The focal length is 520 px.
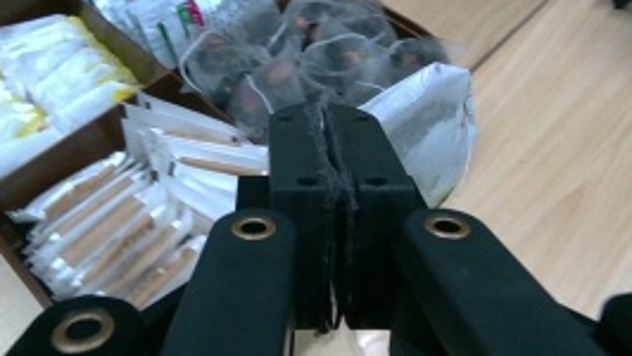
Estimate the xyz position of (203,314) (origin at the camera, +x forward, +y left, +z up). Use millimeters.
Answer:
(62, 14, -16)

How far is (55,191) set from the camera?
26.6 centimetres

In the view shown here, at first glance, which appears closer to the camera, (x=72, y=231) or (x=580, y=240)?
(x=72, y=231)

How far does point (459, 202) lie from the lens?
1.061 feet

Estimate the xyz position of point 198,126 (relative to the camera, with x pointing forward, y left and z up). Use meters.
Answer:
(0.273, 0.063, 0.027)

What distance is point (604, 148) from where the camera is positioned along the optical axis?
1.171ft

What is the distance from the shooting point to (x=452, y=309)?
0.064 meters

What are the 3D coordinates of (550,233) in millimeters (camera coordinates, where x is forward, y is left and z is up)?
(317, -139, -33)

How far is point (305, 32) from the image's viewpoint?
0.317m

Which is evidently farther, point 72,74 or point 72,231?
point 72,74

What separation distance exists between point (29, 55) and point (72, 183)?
0.110 metres

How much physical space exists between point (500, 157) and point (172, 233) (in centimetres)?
21.9

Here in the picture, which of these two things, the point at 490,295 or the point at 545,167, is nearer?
the point at 490,295

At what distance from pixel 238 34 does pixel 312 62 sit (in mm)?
47

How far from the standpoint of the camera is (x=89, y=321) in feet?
0.202

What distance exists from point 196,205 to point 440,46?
6.60 inches

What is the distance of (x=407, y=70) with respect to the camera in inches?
11.75

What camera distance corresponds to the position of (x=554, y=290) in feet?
0.976

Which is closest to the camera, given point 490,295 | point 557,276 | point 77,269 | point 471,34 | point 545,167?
point 490,295

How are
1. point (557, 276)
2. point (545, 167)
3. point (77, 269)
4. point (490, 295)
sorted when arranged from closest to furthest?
point (490, 295), point (77, 269), point (557, 276), point (545, 167)

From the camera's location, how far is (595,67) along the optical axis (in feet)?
1.315

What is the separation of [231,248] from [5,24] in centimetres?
33.6

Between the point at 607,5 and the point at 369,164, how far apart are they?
0.445 m
